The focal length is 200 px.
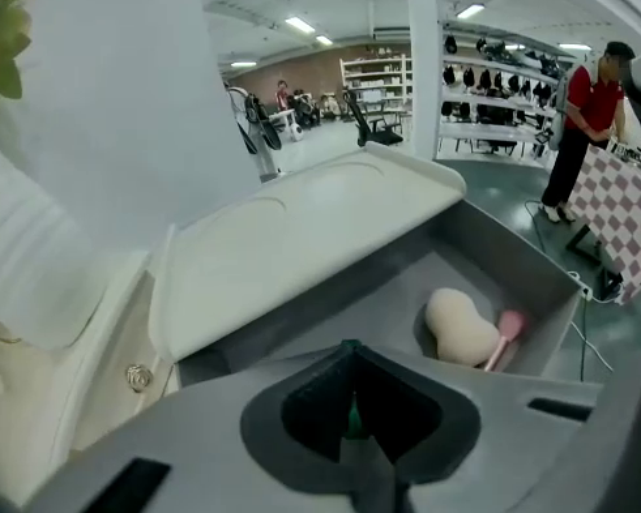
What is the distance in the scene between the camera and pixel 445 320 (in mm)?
105

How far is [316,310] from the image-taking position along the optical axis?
6.29 inches

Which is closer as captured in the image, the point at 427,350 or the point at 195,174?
the point at 427,350

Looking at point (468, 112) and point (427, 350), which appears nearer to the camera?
point (427, 350)

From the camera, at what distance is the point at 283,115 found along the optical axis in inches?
153.59

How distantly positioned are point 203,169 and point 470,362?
1.614 feet

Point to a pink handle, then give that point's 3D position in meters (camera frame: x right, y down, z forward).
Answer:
(505, 328), at (0.133, 0.055, 0.102)

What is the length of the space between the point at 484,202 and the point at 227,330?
73.86 inches

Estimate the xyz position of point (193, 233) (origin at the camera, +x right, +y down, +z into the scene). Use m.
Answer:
(-0.116, -0.021, 0.167)

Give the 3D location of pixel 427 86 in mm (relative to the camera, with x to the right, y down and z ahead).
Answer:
(984, -1658, 1350)

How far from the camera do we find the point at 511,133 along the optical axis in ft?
4.794

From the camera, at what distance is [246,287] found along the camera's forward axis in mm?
112

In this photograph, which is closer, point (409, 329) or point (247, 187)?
point (409, 329)

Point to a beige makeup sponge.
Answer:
(464,325)

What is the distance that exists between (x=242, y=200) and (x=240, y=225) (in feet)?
0.148

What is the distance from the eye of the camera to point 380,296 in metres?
0.155

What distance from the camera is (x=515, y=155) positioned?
1722 millimetres

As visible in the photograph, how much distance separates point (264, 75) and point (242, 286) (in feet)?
18.164

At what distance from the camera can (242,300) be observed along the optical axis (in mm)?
106
